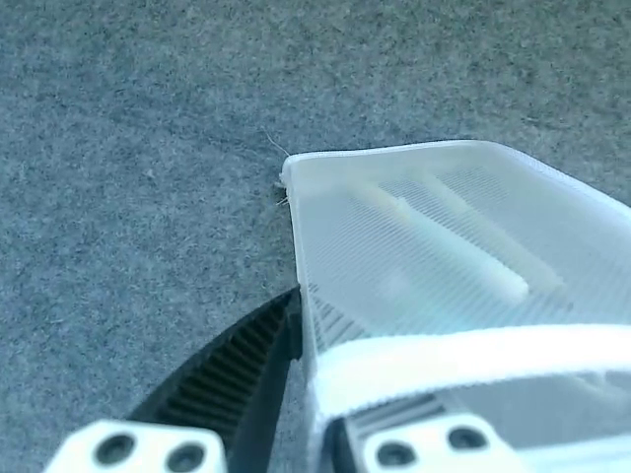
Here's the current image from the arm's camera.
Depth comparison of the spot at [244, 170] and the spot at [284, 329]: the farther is the spot at [244, 170].
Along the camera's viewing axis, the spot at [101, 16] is 30 centimetres out.
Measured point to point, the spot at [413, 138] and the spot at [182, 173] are 15 centimetres apart.
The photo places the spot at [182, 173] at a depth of 28 centimetres.
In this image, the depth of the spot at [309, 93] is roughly 28 centimetres.
